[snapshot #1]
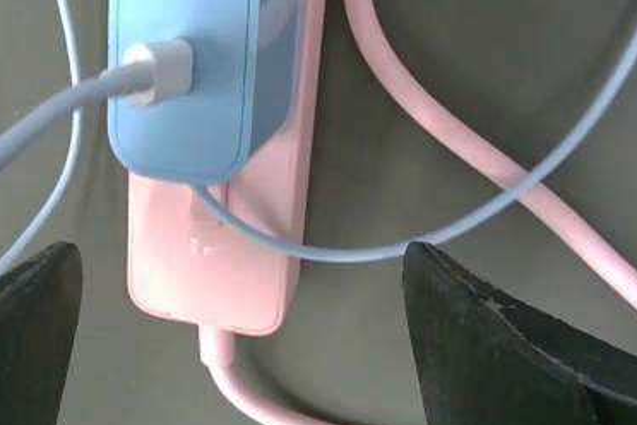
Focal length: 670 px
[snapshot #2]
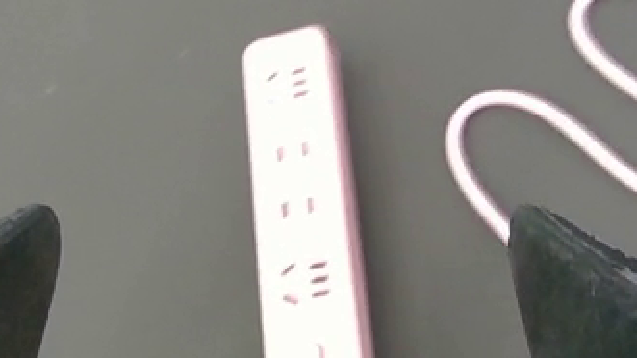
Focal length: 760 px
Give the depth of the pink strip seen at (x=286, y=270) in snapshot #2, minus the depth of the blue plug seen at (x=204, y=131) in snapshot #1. 22 centimeters
